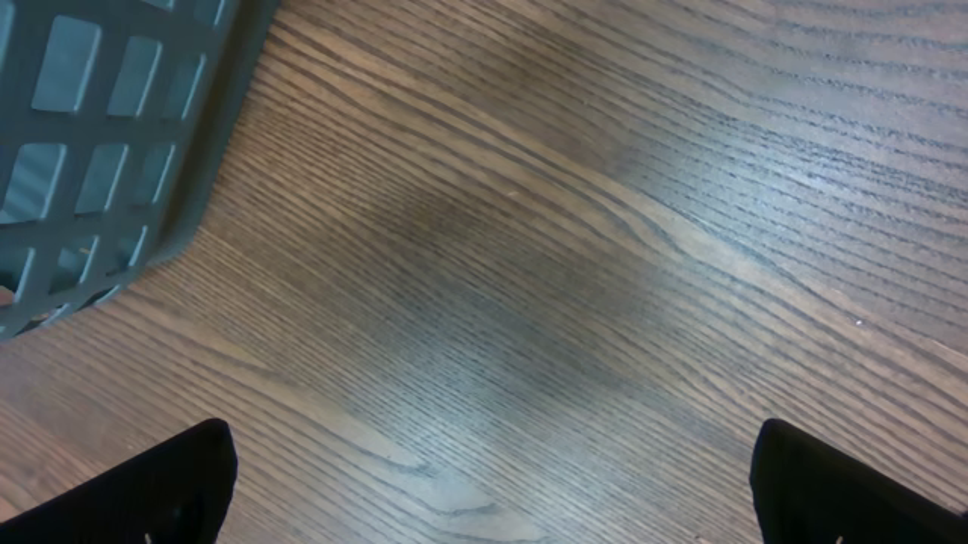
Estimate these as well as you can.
In camera coordinates, the grey basket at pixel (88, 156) has a depth of 15.7 centimetres.
You point straight at the grey basket after moving 12.8 centimetres to the left and 3.7 centimetres up.
